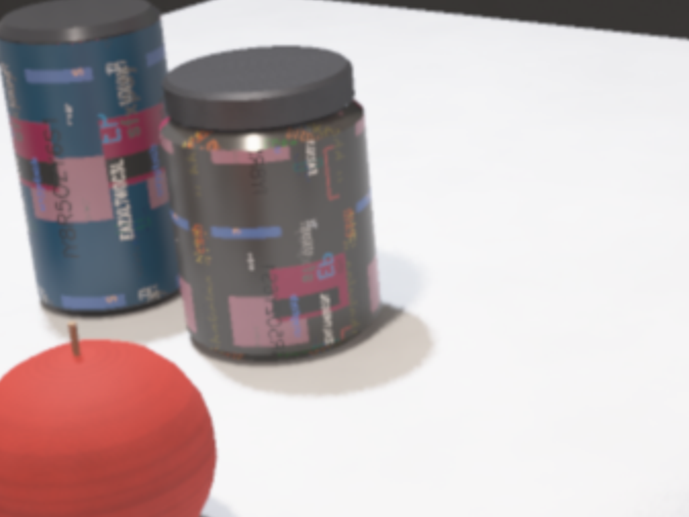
[INFO] point (401,419) depth from viewpoint: 551 mm
[INFO] closer: point (653,231) or point (127,436): point (127,436)
[INFO] Distance (the jar at (270,201), the can at (90,150)): 94 mm
[INFO] viewer distance to the jar at (270,201): 574 mm
[INFO] more remote of point (493,391) and point (144,236): point (144,236)
